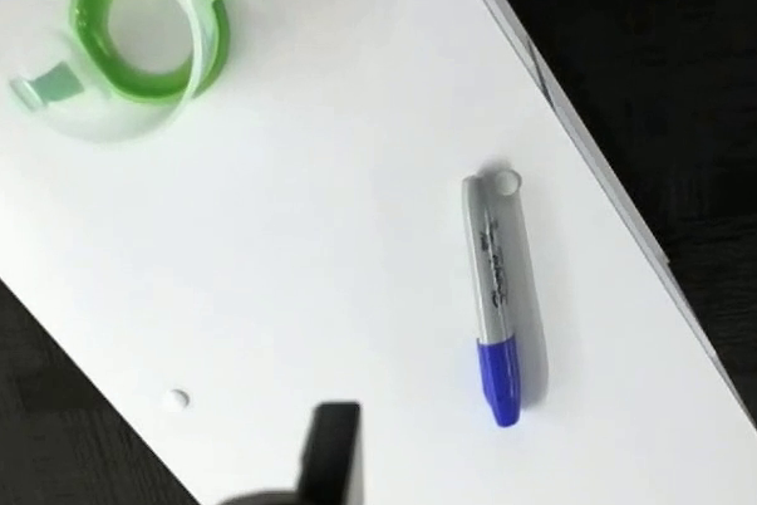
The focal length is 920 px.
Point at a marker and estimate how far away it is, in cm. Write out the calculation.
Position in the image: (499, 346)
Endpoints: (480, 177), (505, 426)
Size in the image = sqrt((505 - 480)^2 + (426 - 177)^2) = 250 px
Actual size: about 13.2 cm
Distance from the camera = focal length * actual size / size in the image = 920 * 13.2 / 250 = 48.6 cm
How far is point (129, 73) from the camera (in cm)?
45.4
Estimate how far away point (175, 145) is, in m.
0.470
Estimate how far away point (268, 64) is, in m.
0.451
